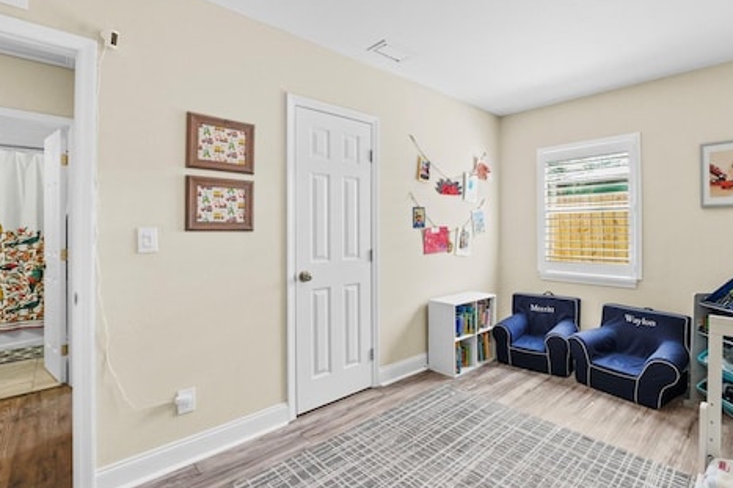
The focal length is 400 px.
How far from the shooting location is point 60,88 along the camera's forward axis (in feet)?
10.7

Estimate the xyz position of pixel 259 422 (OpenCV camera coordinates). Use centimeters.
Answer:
(-64, 110, 258)

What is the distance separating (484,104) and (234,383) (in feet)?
10.8

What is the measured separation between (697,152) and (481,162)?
1.86 meters

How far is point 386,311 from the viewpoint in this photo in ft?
10.8

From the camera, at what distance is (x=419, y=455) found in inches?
86.9

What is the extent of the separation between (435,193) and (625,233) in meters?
1.73

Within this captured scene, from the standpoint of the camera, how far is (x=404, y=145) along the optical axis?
3369mm

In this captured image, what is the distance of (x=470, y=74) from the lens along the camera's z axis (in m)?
3.15

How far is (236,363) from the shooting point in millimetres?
2507

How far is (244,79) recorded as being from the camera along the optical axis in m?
2.52

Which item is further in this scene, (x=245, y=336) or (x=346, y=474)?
(x=245, y=336)

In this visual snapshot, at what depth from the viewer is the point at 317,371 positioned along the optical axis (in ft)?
9.37

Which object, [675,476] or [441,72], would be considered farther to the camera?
[441,72]

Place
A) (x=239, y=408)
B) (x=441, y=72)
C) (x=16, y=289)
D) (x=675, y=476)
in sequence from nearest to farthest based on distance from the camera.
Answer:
(x=675, y=476) < (x=239, y=408) < (x=441, y=72) < (x=16, y=289)

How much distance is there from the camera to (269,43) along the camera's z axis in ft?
8.54

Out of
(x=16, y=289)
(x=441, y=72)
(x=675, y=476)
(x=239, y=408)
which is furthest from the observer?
(x=16, y=289)

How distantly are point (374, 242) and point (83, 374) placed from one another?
6.16ft

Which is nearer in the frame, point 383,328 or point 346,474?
point 346,474

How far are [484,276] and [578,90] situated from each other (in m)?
2.01

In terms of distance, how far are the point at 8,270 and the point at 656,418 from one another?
235 inches

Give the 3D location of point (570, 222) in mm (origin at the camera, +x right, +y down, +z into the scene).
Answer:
(2003, -213, 3658)

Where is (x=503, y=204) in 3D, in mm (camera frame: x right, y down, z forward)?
(1530, -434, 4247)
